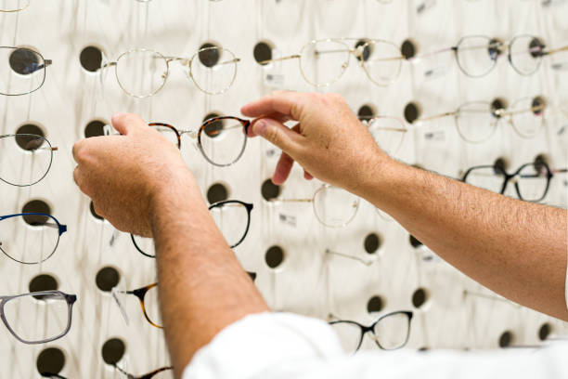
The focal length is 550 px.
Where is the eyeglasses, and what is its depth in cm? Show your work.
Pixel: (339, 55)
Endpoints: (259, 62), (402, 58)
Apparent size = √((402 - 259)² + (62 - 58)²) = 143 px
True size ≈ 16.9 cm
Depth = focal length · true size / apparent size = 550 · 16.9 / 143 = 65.0 cm
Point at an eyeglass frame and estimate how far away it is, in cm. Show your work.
Pixel: (351, 51)
Endpoints: (258, 62), (403, 57)
Apparent size = √((403 - 258)² + (62 - 57)²) = 145 px
True size ≈ 17.1 cm
Depth = focal length · true size / apparent size = 550 · 17.1 / 145 = 64.9 cm
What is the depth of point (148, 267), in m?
0.586
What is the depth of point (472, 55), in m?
0.749
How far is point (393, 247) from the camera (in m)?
0.704
